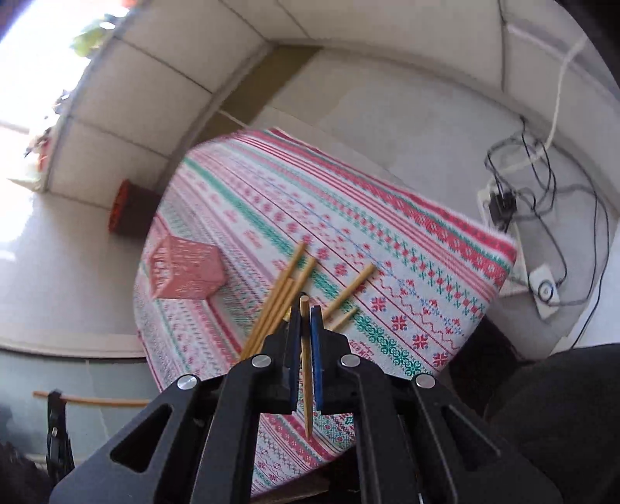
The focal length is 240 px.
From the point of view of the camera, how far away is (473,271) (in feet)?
0.587

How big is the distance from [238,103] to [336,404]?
1.208 meters

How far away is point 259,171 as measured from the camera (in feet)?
1.152

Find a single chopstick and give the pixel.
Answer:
(306,368)

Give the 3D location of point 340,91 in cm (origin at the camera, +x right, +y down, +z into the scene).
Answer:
(10.9, -52.5, 62.3)

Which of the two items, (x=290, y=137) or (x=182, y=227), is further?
(x=182, y=227)

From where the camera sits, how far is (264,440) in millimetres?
264

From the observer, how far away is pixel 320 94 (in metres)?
0.667

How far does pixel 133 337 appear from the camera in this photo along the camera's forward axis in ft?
1.721

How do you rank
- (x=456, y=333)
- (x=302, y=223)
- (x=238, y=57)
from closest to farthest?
(x=456, y=333)
(x=302, y=223)
(x=238, y=57)

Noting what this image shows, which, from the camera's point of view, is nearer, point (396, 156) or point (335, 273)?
point (335, 273)

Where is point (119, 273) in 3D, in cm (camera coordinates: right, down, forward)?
(-76.9, 6.9, 76.5)

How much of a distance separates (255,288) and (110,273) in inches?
32.56

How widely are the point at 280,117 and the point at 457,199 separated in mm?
643

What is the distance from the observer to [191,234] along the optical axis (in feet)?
1.412

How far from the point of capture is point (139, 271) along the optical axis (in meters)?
0.565

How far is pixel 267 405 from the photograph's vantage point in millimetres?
63

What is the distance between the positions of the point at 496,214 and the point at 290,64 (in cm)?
98.3
